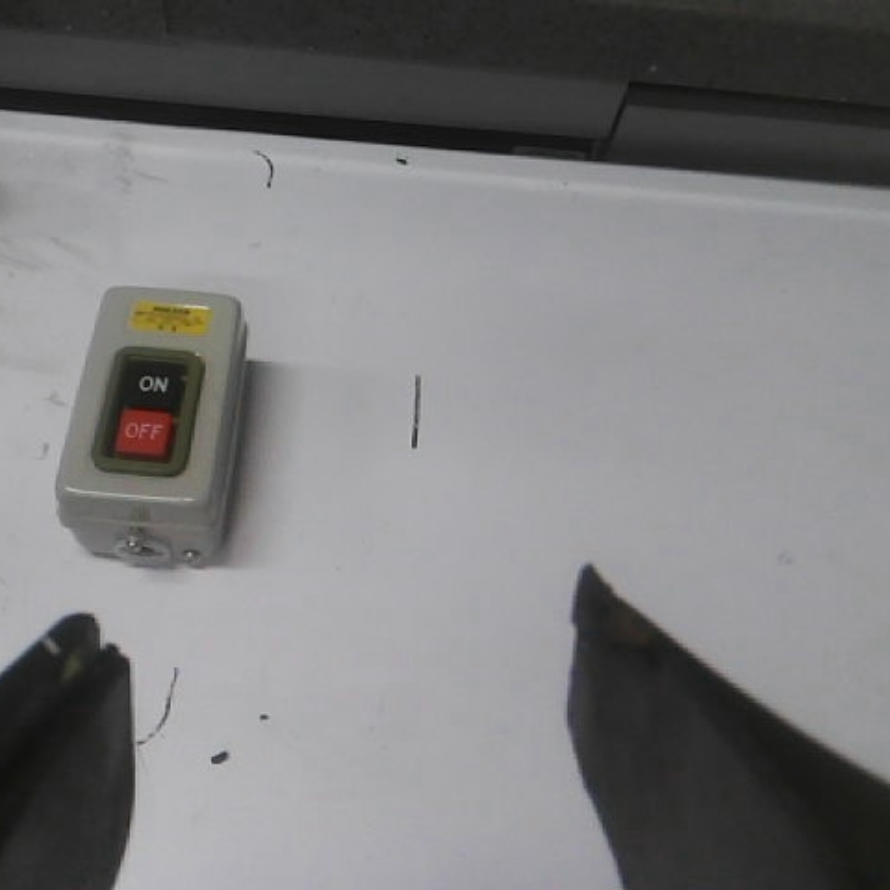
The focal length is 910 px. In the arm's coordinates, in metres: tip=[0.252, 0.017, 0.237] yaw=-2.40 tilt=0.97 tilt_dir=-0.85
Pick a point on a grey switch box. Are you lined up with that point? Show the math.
Grey switch box: at (149, 458)
Spot straight below the gripper: below the picture
Gap right in the picture ~ -0.063 m
Gap up in the picture ~ 0.131 m
Picture right, in the arm's axes = (cos(yaw), sin(yaw)) = (cos(-2.40), sin(-2.40)) = (-0.737, -0.675)
Picture up, in the arm's axes = (-sin(yaw), cos(yaw)) = (0.675, -0.737)
Move = gap right * picture right + gap up * picture up = -0.063 * (-0.737, -0.675) + 0.131 * (0.675, -0.737) = (0.135, -0.054) m
New position = tip + move = (0.252, 0.017) + (0.135, -0.054) = (0.387, -0.037) m
Distance to move = sqrt(0.135**2 + (-0.054)**2) = 0.145 m
Lined up (within 0.02 m)? 0.145 >= 0.02, so no
